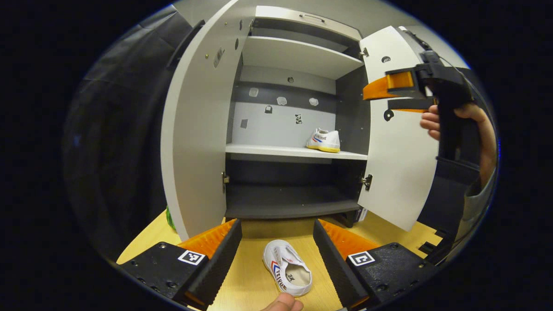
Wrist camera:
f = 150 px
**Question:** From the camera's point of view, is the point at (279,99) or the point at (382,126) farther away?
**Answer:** point at (279,99)

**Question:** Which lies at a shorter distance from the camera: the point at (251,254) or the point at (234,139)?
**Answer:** point at (251,254)

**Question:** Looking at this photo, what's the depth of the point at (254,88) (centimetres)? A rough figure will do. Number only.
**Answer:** 59

